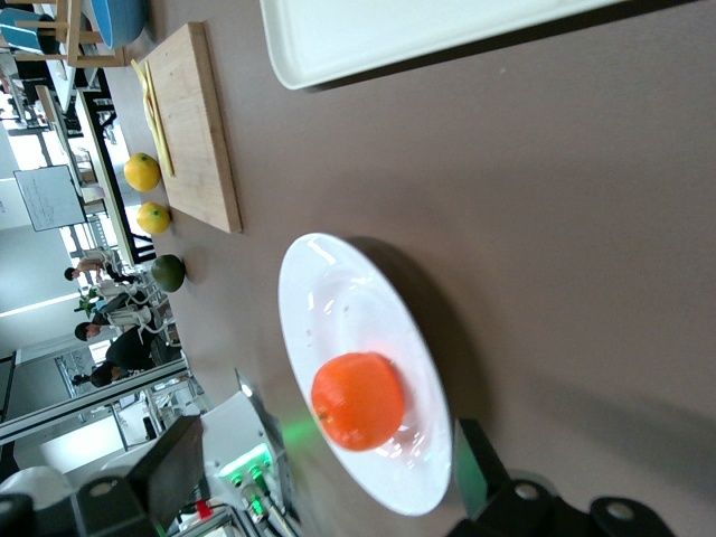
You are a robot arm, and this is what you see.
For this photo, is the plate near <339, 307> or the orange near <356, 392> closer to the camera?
orange
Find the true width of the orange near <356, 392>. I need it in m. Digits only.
0.067
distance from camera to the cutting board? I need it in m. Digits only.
0.604
